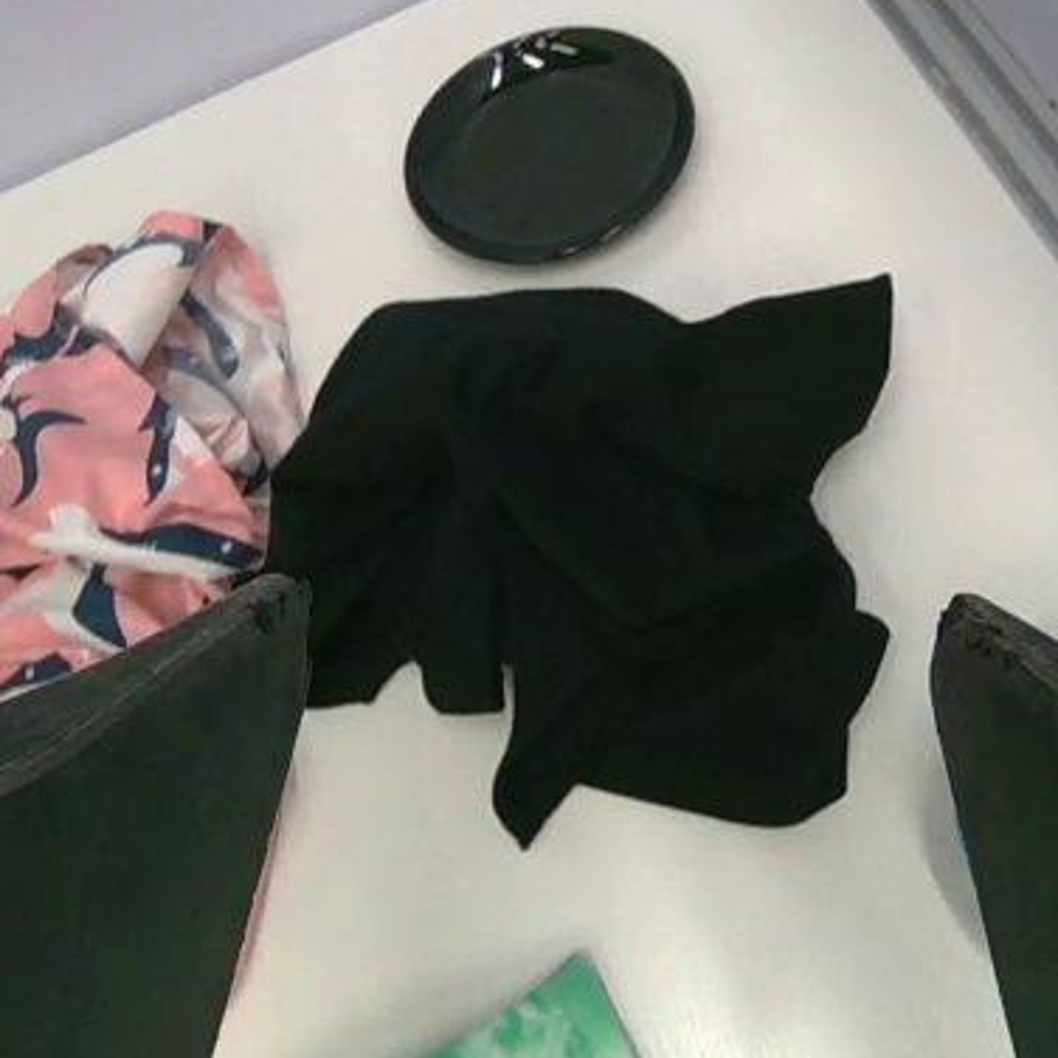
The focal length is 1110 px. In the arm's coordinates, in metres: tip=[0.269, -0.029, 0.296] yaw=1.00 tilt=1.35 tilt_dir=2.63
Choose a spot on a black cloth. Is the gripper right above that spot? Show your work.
Black cloth: pixel (552, 482)
Going straight down, the gripper lands at: (807, 874)
Error right in the picture ≈ -0.084 m
Error up in the picture ≈ 0.138 m
Picture right, in the arm's axes = (cos(yaw), sin(yaw)) = (cos(1.00), sin(1.00)) = (0.540, 0.841)
Picture up, in the arm's axes = (-sin(yaw), cos(yaw)) = (-0.841, 0.540)
Move = error right * picture right + error up * picture up = -0.084 * (0.540, 0.841) + 0.138 * (-0.841, 0.540) = (-0.161, 0.004) m
Goal = tip + move = (0.269, -0.029) + (-0.161, 0.004) = (0.108, -0.025) m
Length of the move = sqrt((-0.161)^2 + 0.004^2) = 0.161 m
Lined up (within 0.02 m)? 0.161 >= 0.02, so no
